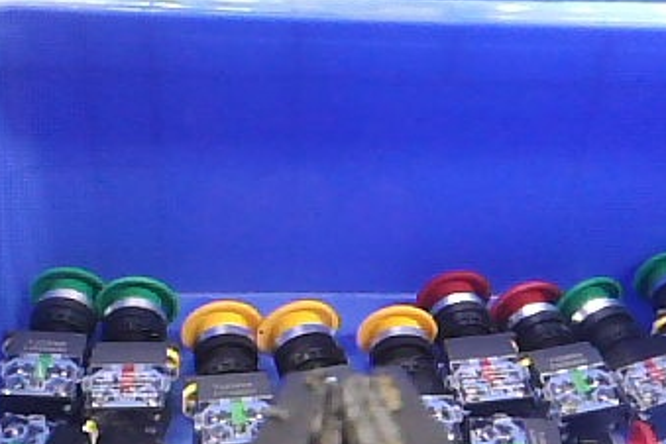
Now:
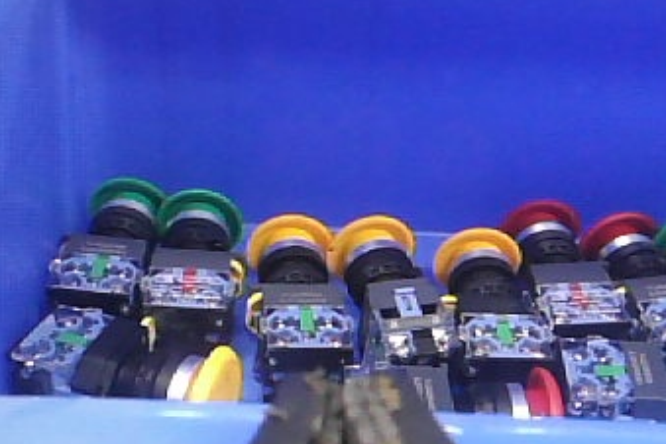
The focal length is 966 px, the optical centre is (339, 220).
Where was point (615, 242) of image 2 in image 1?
[522, 311]
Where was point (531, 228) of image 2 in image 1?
[446, 300]
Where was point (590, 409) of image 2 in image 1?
out of view
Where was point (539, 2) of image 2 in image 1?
[448, 96]
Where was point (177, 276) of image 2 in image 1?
[116, 373]
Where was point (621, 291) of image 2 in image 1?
[526, 364]
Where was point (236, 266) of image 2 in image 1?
[172, 354]
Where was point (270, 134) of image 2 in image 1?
[200, 216]
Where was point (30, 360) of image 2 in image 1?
out of view
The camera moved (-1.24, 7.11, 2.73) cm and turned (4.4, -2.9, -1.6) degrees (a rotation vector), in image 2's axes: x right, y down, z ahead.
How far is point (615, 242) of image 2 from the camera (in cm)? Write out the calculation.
Same point in image 1: (522, 311)
Lens distortion: small
Without the rotation = (522, 311) rotated by (-4.4, 2.9, 1.6) degrees = (572, 394)
Shift in y = 394 − 242 = 152 px
Pixels from centre = 394 − 220 = 174 px
Depth = (focal length × move down − pixels from centre × move ahead) / shift = (966 × 7.11 − 174 × 2.73) / 152 = (6868.26 − 475.02) / 152 = 6393.24 / 152 = 42.1 cm
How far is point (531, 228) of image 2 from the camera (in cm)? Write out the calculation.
Same point in image 1: (446, 300)
Lens distortion: small
Without the rotation = (446, 300) rotated by (-4.4, 2.9, 1.6) degrees = (494, 380)
Shift in y = 380 − 228 = 152 px
Pixels from centre = 380 − 220 = 160 px
Depth = (focal length × move down − pixels from centre × move ahead) / shift = (966 × 7.11 − 160 × 2.73) / 152 = (6868.26 − 436.8) / 152 = 6431.46 / 152 = 42.3 cm
